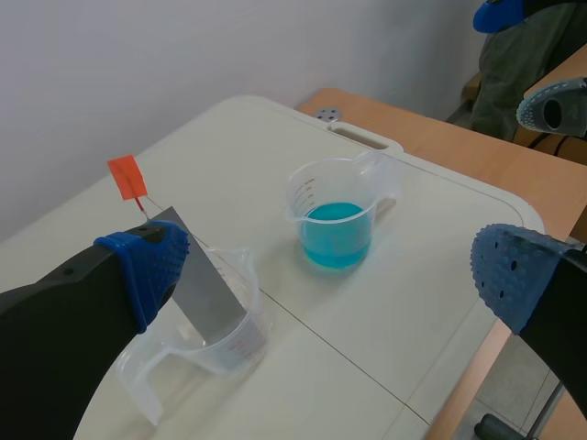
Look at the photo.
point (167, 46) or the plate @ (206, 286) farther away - Point (167, 46)
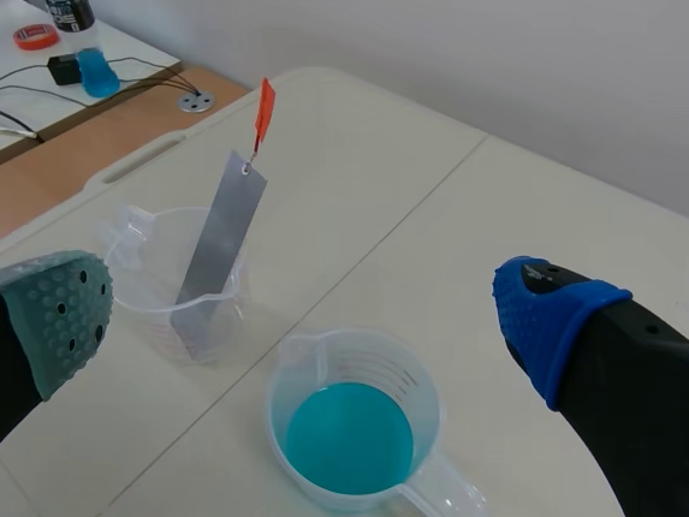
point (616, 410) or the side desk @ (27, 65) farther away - The side desk @ (27, 65)
